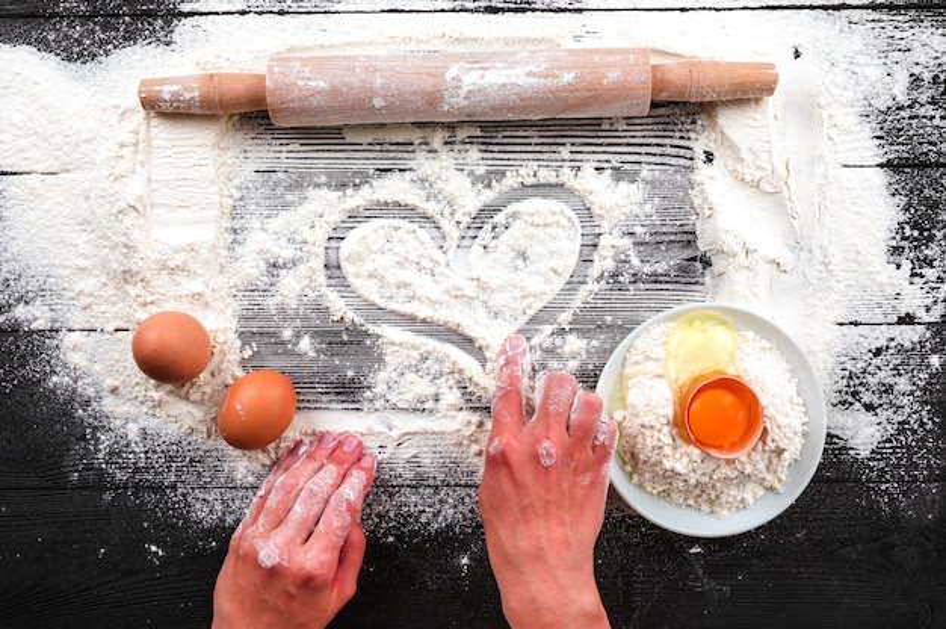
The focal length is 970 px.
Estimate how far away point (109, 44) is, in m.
0.67
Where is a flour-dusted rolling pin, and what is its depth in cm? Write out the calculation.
Pixel: (461, 85)
Endpoints: (139, 94), (774, 80)
Apparent span = sqrt((774 - 139)**2 + (94 - 80)**2) = 635 px
Physical span ~ 41.5 cm
Depth = focal length * physical span / apparent span = 970 * 41.5 / 635 = 63.4 cm
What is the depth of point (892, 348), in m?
0.67
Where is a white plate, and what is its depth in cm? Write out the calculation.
Pixel: (768, 498)
Endpoints: (677, 531), (777, 328)
Apparent span = sqrt((777 - 677)**2 + (531 - 328)**2) = 226 px
Physical span ~ 14.7 cm
Depth = focal length * physical span / apparent span = 970 * 14.7 / 226 = 63.1 cm
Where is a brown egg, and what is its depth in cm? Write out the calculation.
Pixel: (257, 409)
Endpoints: (225, 440), (287, 378)
Apparent span = sqrt((287 - 225)**2 + (440 - 378)**2) = 88 px
Physical span ~ 5.6 cm
Depth = focal length * physical span / apparent span = 970 * 5.6 / 88 = 61.7 cm
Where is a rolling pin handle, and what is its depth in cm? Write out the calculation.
Pixel: (204, 94)
Endpoints: (138, 96), (265, 92)
Apparent span = sqrt((265 - 138)**2 + (96 - 92)**2) = 127 px
Physical span ~ 8.4 cm
Depth = focal length * physical span / apparent span = 970 * 8.4 / 127 = 64.2 cm
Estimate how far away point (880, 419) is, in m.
0.67
